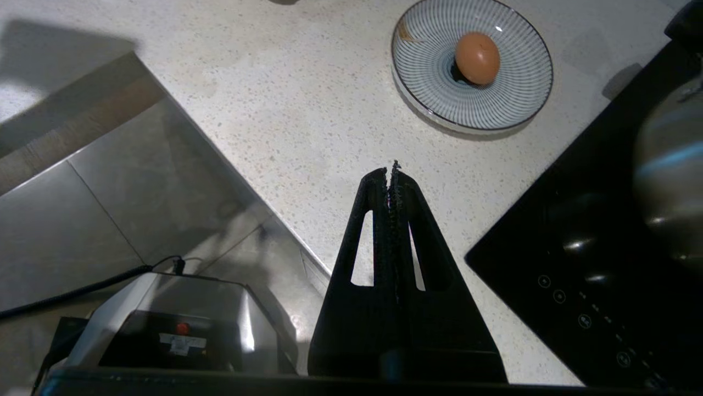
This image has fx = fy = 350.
Estimate depth: the spot at (361, 108). Report lengths in inches. A rough figure will do.
About 15 in
I want to know how far the shiny metal vessel near (670, 204) is from the camera. Report lengths in inches. A rough figure will do.
About 12 in
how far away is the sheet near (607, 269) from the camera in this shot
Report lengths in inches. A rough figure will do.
Not in the image
